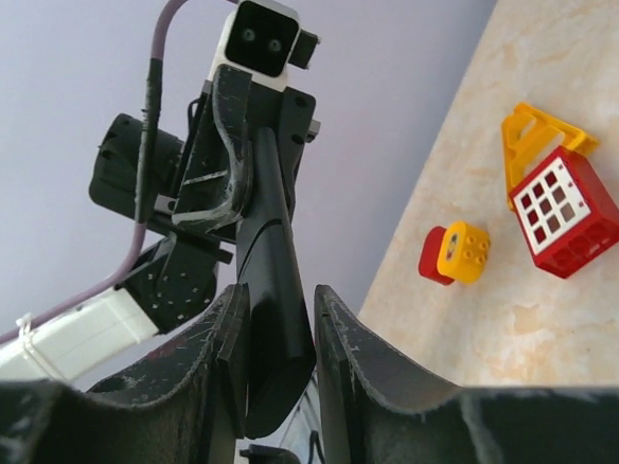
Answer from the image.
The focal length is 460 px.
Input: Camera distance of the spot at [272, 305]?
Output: 13.9 cm
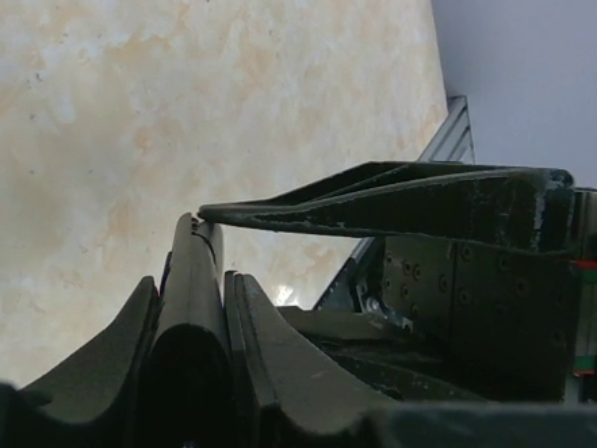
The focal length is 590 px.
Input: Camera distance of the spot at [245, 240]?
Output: 41.4 cm
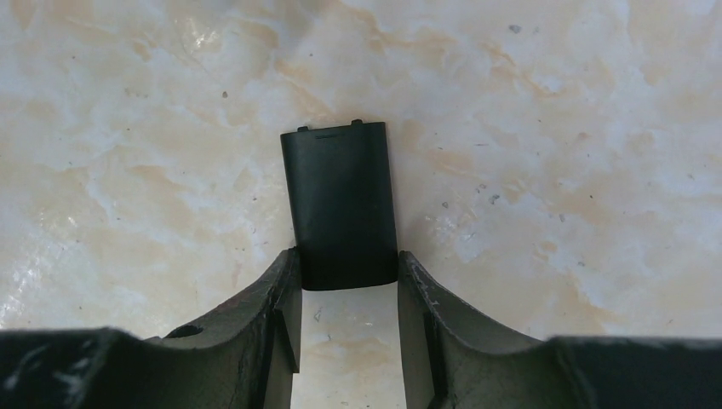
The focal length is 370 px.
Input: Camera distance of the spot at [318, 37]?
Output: 13.1 cm
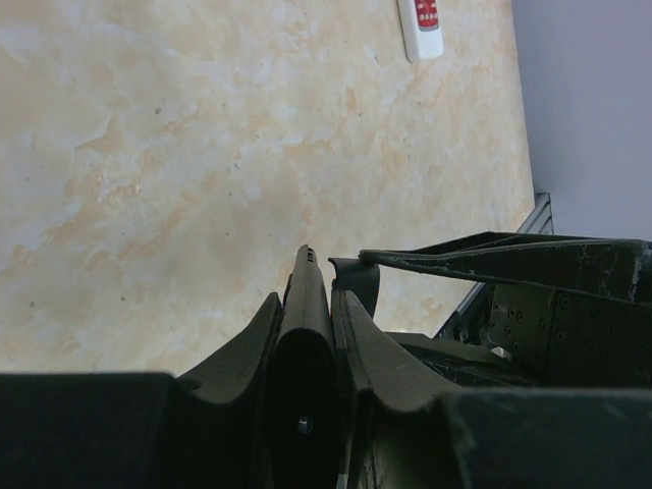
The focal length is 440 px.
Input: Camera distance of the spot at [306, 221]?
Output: 34.2 cm
